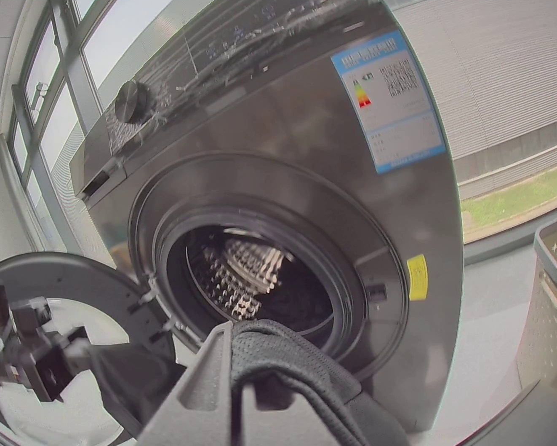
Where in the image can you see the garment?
[305, 376]

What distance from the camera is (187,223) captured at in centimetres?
27.9

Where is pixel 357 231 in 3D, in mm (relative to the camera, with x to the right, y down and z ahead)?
(81, 9, 224)

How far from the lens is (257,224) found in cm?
25.1

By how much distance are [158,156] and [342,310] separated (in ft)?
0.993

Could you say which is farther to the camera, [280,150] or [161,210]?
[161,210]

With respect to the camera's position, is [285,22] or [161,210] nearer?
[285,22]

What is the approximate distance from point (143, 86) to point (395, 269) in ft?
1.191

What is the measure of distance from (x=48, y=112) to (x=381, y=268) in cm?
254.0

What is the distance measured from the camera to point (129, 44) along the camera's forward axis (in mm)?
799

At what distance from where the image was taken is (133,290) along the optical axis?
340 millimetres

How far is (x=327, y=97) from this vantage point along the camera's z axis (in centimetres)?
17.5

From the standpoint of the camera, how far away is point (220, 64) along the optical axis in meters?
0.175

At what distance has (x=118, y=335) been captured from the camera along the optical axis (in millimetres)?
307

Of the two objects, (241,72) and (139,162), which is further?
(139,162)

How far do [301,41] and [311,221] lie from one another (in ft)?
0.566

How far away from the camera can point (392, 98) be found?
0.532 ft

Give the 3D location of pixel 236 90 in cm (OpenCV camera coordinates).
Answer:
(-3.6, -12.8, 18.8)
